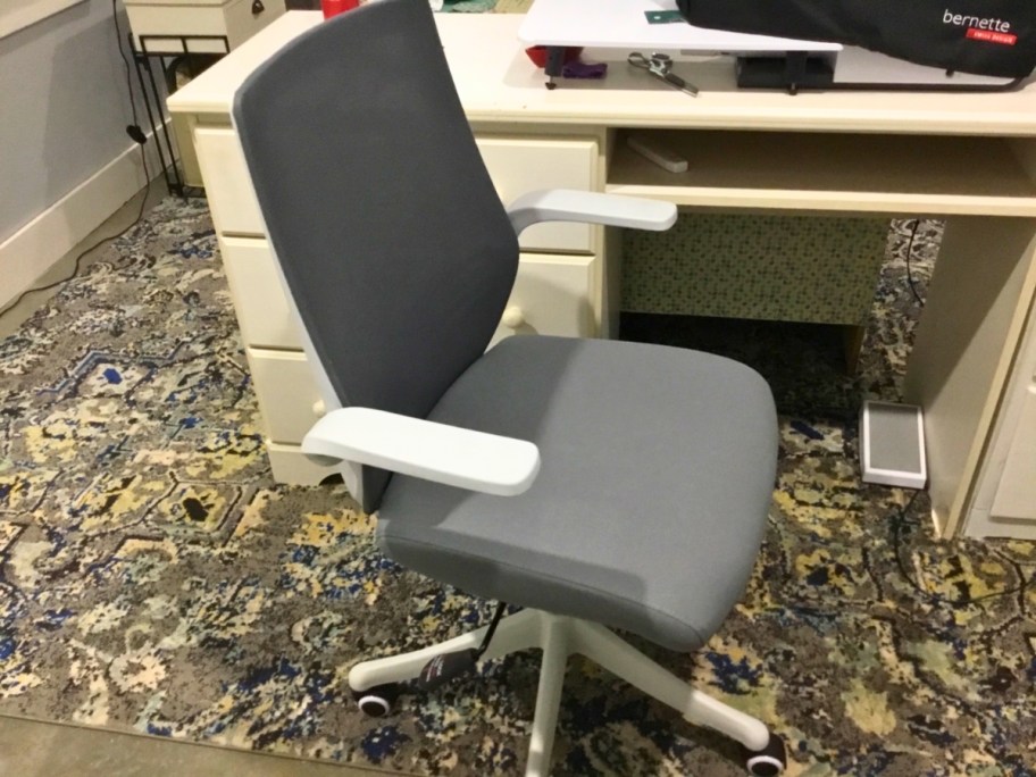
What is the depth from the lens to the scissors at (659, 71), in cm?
134.2
